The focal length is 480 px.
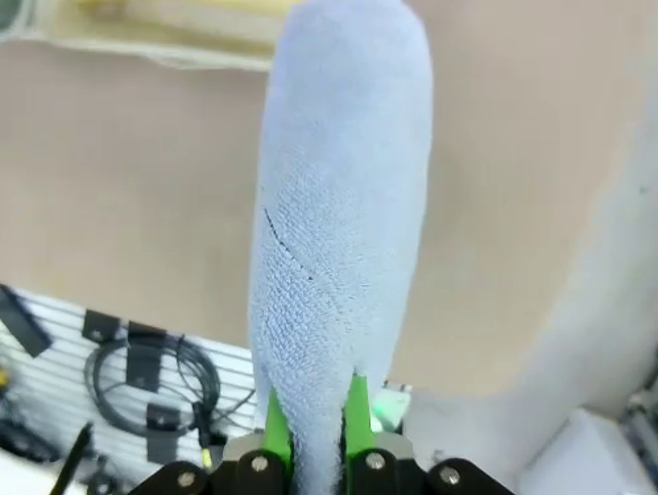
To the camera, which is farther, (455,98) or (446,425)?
(446,425)

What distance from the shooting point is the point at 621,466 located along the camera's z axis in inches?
57.26

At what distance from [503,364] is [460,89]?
13.17 inches

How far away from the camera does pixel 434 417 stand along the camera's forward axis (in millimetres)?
1760

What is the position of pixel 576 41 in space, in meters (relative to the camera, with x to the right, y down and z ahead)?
(0.250, -0.210, 0.407)

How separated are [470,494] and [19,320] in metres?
0.83

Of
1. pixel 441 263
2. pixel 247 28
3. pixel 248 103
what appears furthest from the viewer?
pixel 441 263

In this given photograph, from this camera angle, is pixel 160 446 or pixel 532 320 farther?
pixel 160 446

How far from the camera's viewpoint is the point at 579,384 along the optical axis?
1.70 metres

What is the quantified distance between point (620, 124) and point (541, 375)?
147.8 cm

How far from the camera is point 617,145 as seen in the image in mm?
447

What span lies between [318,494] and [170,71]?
419 millimetres

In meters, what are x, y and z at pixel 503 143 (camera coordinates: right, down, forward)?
(0.175, -0.106, 0.451)

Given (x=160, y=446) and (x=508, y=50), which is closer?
(x=508, y=50)

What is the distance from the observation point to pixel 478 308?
0.53 m

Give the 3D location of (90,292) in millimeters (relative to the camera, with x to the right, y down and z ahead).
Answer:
(-285, 51, 520)

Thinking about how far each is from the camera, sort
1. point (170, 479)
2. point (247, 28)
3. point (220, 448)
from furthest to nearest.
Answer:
point (220, 448) → point (247, 28) → point (170, 479)

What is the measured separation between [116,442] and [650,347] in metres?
1.95

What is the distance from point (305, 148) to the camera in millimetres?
136

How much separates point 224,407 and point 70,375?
11.60 inches

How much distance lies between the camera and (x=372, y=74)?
135 mm

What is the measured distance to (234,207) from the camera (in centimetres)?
48.0

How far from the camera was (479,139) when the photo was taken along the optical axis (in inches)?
17.74
